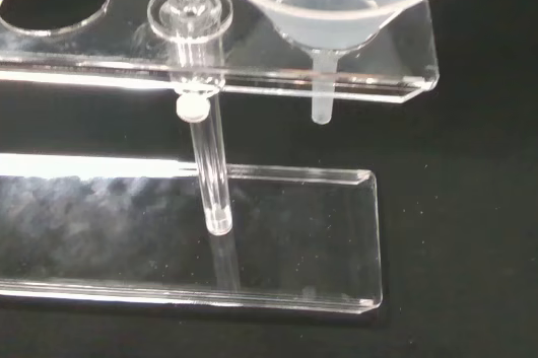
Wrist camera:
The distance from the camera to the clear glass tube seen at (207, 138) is 0.315 m.
